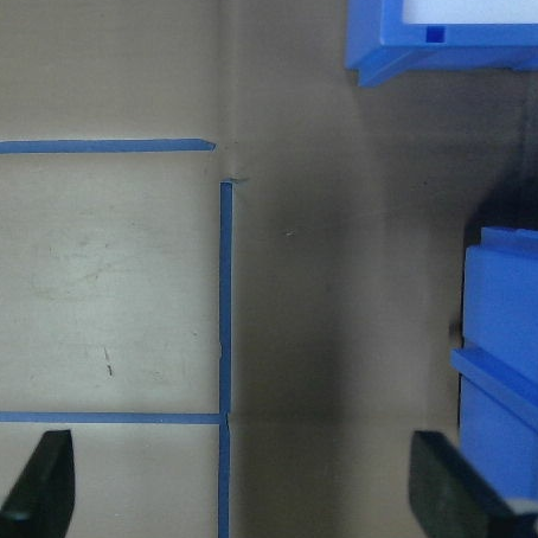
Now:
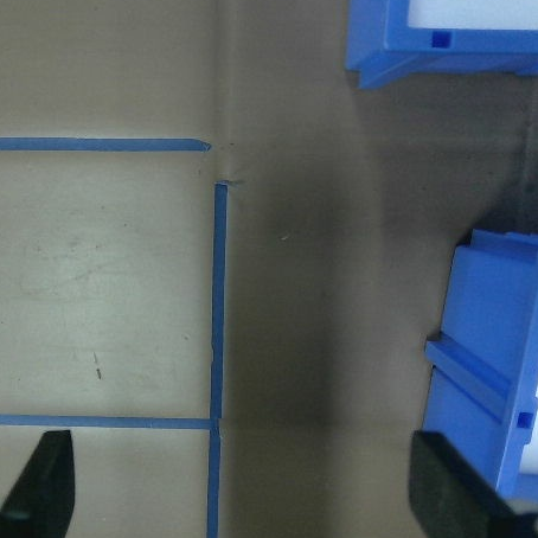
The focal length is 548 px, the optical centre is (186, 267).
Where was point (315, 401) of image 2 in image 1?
[323, 394]
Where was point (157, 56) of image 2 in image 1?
[162, 59]
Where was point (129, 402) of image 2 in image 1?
[140, 398]
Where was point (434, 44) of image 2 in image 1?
[428, 39]
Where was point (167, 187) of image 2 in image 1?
[174, 186]
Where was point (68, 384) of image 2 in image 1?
[79, 381]
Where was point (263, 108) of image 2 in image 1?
[266, 107]
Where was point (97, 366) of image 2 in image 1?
[108, 363]
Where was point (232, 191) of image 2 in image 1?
[237, 189]
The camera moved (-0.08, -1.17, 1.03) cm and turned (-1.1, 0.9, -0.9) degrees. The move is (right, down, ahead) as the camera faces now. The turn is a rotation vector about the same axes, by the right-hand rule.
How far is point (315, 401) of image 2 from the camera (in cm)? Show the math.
Match in image 1: (323, 394)
Lens distortion: small
With the camera's turn undone = (323, 394) rotated by (1.1, -0.9, 0.9) degrees = (311, 385)
Parallax in y = 385 - 401 = -16 px
Pixels from centre = 385 - 267 = 118 px
Depth = (focal length × move down - pixels from centre × move ahead) / parallax = (548 × (-1.17) - 118 × 1.03) / (-16) = (-641.16 - 121.54) / (-16) = -762.7 / (-16) = 47.7 cm
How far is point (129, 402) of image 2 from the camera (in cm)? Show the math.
Match in image 1: (140, 398)
Lens distortion: small
With the camera's turn undone = (140, 398) rotated by (1.1, -0.9, 0.9) degrees = (130, 386)
Parallax in y = 386 - 402 = -16 px
Pixels from centre = 386 - 267 = 119 px
Depth = (focal length × move down - pixels from centre × move ahead) / parallax = (548 × (-1.17) - 119 × 1.03) / (-16) = (-641.16 - 122.57) / (-16) = -763.73 / (-16) = 47.7 cm
